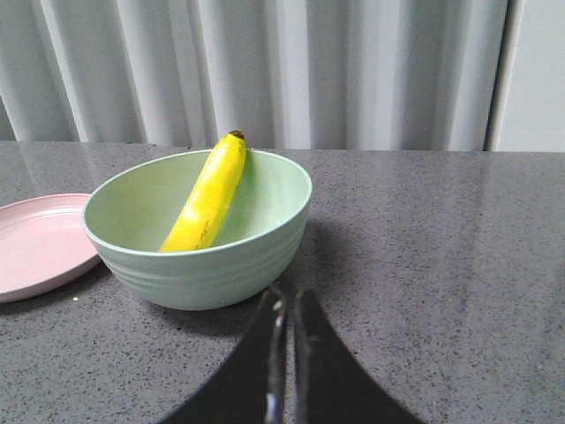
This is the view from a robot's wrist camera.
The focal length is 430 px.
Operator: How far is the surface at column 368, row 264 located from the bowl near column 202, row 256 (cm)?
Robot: 19.4cm
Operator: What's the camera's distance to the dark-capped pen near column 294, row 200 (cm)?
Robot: I don't see the dark-capped pen anywhere in the frame.
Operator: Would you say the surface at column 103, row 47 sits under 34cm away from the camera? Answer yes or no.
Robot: no
